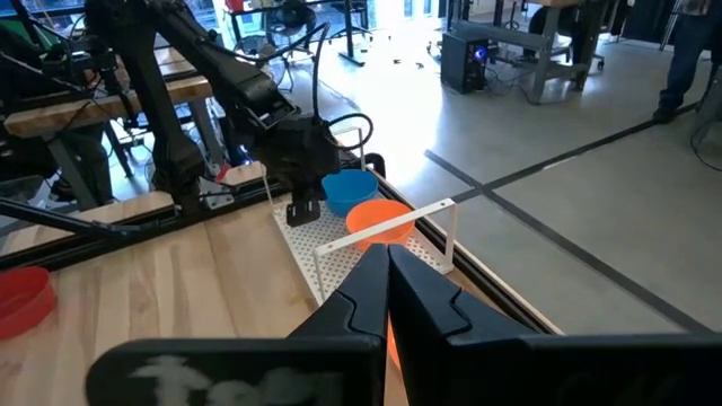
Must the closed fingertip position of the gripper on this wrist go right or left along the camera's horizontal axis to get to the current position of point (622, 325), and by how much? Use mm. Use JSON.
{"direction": "right", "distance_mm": 1034}

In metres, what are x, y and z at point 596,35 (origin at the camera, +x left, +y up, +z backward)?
(-2.224, 1.550, -3.403)

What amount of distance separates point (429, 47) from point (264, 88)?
14.985ft

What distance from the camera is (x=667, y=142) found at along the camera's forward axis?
263.1 cm

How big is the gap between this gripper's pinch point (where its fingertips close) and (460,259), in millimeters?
512

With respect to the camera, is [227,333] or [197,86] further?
[197,86]

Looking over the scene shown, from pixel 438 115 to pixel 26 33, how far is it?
9.103ft

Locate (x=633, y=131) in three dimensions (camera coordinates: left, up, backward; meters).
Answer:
(-2.102, 0.533, -2.781)

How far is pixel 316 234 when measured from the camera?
689 millimetres

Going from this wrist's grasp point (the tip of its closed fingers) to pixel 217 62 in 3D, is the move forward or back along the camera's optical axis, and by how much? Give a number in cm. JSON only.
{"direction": "forward", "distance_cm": 38.6}

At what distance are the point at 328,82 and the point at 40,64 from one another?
3.000 metres

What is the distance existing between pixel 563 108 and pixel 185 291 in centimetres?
347.3

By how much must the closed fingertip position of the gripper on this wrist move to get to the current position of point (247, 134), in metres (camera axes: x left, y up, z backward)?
(0.170, 0.114, -0.418)

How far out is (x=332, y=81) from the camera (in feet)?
13.833

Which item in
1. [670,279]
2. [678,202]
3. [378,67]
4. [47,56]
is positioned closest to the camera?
[47,56]

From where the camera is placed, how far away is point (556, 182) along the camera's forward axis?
7.515 ft

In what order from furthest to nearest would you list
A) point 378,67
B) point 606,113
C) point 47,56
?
point 378,67 → point 606,113 → point 47,56

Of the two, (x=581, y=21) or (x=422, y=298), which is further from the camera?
(x=581, y=21)

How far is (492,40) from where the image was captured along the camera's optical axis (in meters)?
3.378

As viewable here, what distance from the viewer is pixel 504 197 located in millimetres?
2187

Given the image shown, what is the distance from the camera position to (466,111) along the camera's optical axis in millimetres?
3252

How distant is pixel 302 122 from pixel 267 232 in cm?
28.1

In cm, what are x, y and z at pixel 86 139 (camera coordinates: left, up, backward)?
(126.2, 28.7, -168.7)

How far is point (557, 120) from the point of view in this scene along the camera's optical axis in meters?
3.026

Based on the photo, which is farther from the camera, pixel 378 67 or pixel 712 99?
pixel 378 67

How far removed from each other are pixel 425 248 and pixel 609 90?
3.816 metres

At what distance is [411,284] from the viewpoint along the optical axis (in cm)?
8.1
